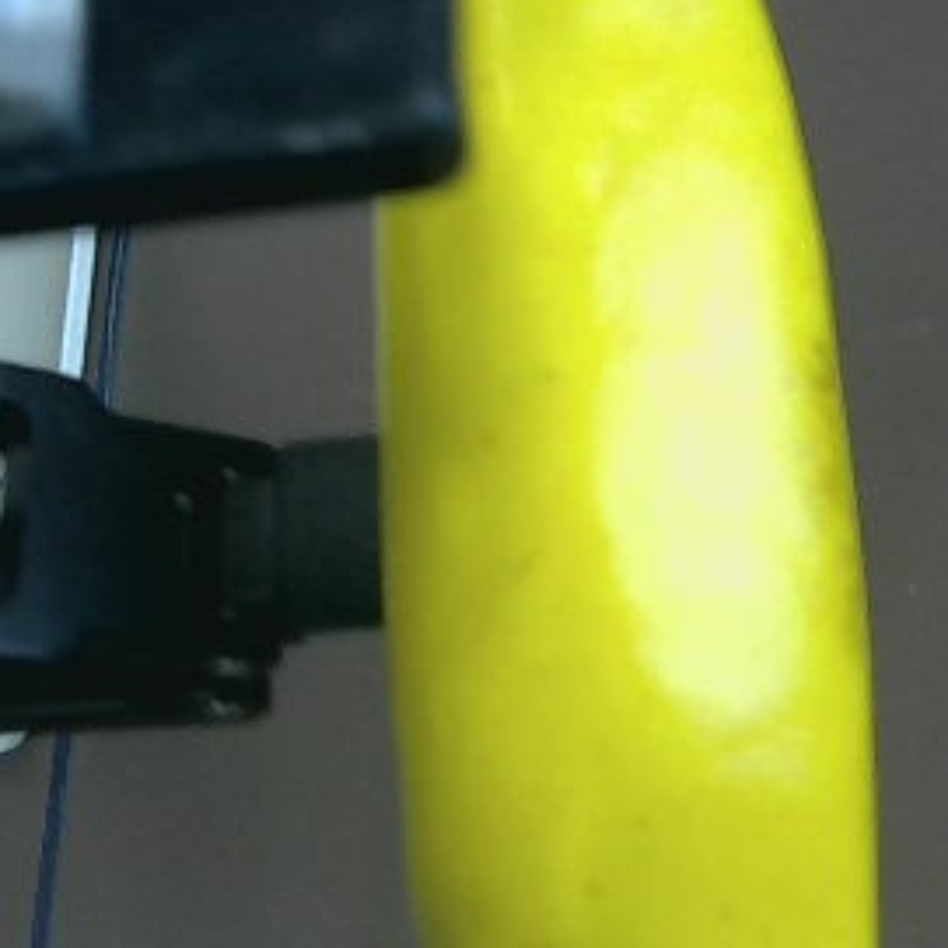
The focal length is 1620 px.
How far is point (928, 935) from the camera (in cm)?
38.3
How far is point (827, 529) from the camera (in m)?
0.119
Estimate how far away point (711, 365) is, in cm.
11.8
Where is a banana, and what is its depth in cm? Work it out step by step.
Position in the image: (617, 487)
Endpoints: (381, 469), (846, 438)
Apparent size = sqrt((846 - 381)**2 + (469 - 438)**2) = 466 px
Actual size ~ 3.6 cm
Depth = focal length * actual size / apparent size = 1620 * 3.6 / 466 = 12.5 cm
